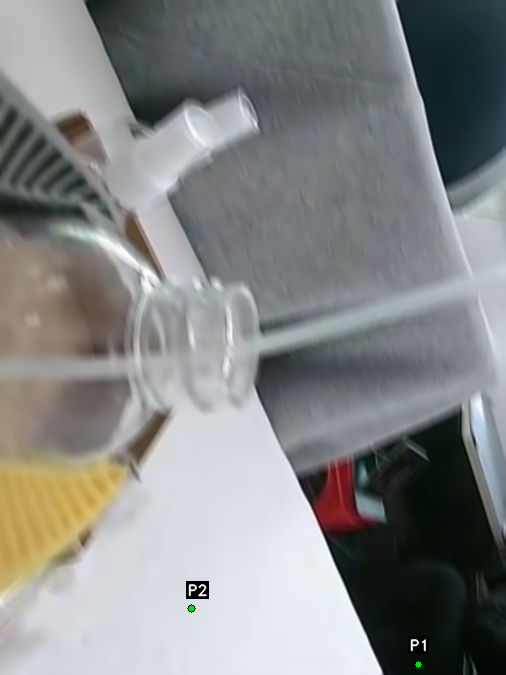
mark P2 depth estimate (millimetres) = 394
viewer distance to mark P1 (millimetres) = 1565
